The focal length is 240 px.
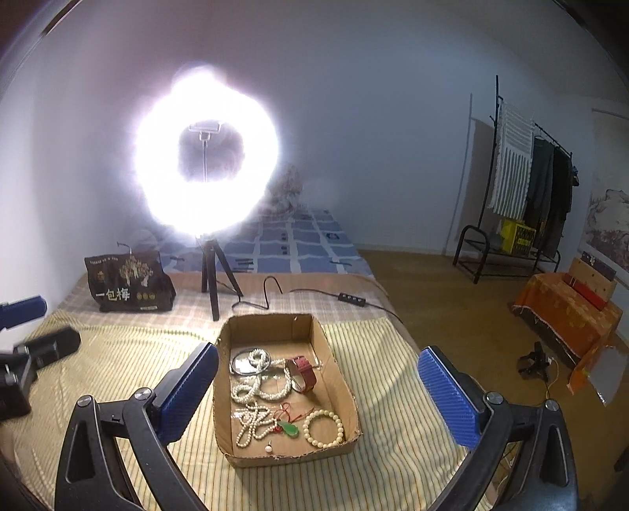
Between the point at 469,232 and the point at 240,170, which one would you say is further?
the point at 469,232

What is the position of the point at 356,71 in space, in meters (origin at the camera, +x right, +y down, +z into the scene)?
(0.295, -1.480, 1.299)

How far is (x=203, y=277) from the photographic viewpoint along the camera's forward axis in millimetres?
566

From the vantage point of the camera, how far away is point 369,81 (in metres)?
1.343

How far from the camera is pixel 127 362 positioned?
33.5 centimetres

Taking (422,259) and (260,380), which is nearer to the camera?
(260,380)

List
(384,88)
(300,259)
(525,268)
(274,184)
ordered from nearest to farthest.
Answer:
(300,259) → (274,184) → (384,88) → (525,268)

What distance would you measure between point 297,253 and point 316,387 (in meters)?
0.621

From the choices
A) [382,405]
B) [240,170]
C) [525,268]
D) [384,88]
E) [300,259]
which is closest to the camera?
[382,405]

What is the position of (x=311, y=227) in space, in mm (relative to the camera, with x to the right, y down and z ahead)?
(-26, -246, 1268)

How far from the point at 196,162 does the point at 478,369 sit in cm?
121.4

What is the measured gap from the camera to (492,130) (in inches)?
59.87

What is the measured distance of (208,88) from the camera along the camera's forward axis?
30.9 cm

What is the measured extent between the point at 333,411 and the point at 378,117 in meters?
1.846

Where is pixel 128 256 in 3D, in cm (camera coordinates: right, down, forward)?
(-42.6, -3.8, 42.7)

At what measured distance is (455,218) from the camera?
75.33 inches

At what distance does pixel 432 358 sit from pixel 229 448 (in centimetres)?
28.5

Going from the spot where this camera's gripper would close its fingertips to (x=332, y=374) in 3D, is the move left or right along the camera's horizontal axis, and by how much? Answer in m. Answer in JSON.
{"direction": "right", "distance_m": 0.024}

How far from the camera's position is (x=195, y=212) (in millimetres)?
442

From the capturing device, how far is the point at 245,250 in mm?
903

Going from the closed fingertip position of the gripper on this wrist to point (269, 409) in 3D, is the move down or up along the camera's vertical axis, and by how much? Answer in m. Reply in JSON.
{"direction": "down", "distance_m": 0.164}

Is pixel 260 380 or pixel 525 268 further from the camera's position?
pixel 525 268

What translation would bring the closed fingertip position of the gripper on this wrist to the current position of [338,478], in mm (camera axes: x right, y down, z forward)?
(27, 224, 96)

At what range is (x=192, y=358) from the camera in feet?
0.298

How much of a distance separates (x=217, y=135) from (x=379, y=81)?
165.8cm

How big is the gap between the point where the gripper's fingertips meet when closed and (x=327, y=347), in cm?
26.6

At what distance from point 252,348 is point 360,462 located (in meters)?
0.277
